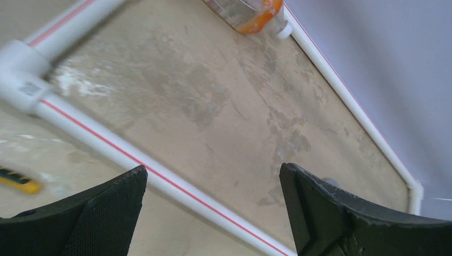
Q1. Tracing a straight line with your finger from the bottle at [253, 16] toward the yellow-black handle at [13, 178], do you move left or right?
(A) left
(B) right
A1. (A) left

Q2. Suppose a laser rangefinder on the camera measures both. Which reflection returns sooner, the yellow-black handle at [13, 178] or the bottle at [253, 16]?
(A) the bottle
(B) the yellow-black handle
A2. (B) the yellow-black handle

Q3. Which side of centre would the yellow-black handle at [13, 178] appear on in a copy of this photo wrongly mirrored left-to-right once, left or right?
(A) left
(B) right
A3. (B) right

Q4. Cropping in from just one edge, from which edge, top or bottom, would the bottle at [253, 16] survive longer than the yellow-black handle at [13, 178]?
(A) bottom
(B) top
A4. (A) bottom

